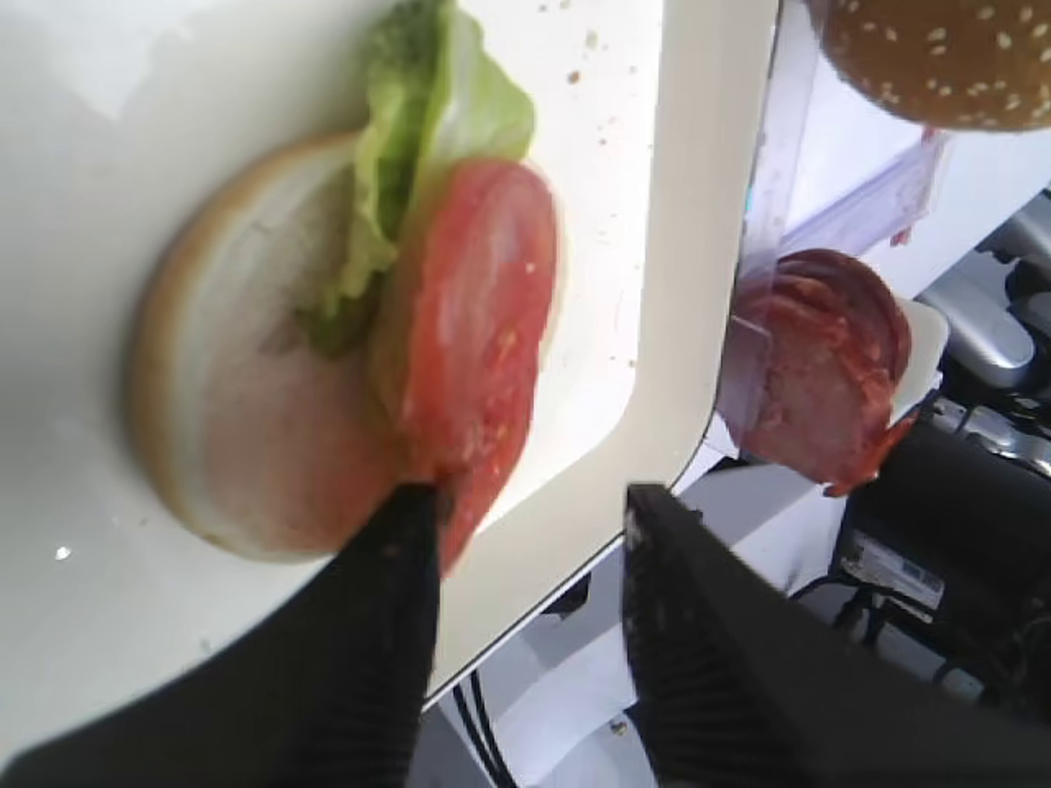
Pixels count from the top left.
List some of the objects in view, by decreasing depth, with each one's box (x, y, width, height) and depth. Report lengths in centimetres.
- red salami slice: [742, 292, 151, 196], 23.3 cm
- clear plastic container: [706, 0, 242, 456], 19.4 cm
- sesame burger bun: [824, 0, 227, 131], 17.0 cm
- sesame burger bun: [130, 135, 272, 426], 13.8 cm
- red tomato slice: [371, 159, 187, 412], 12.5 cm
- green lettuce leaf: [299, 0, 235, 356], 12.4 cm
- white tray: [0, 0, 777, 767], 11.2 cm

